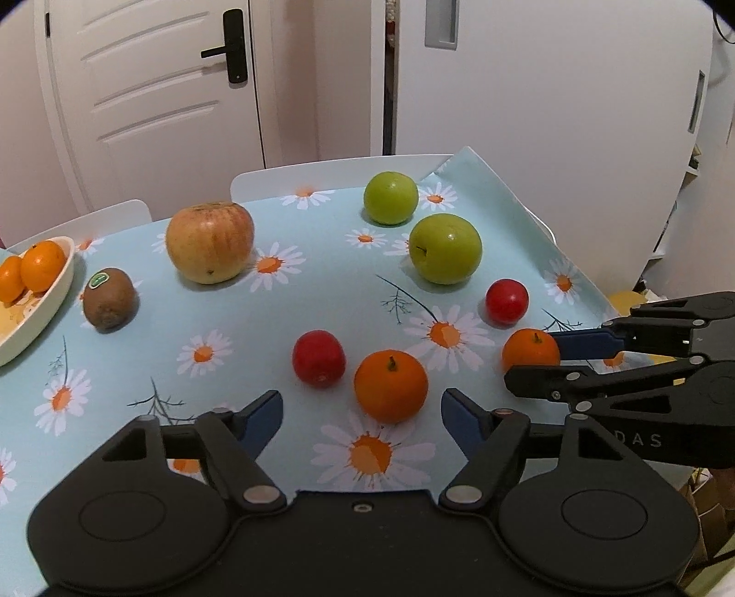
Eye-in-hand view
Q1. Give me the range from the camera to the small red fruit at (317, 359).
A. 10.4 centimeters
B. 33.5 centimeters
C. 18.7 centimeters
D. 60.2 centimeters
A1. C

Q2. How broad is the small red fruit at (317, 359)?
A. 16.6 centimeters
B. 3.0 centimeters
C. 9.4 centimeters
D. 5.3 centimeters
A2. B

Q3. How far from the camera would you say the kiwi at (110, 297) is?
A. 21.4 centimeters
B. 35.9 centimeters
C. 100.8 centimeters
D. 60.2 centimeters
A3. A

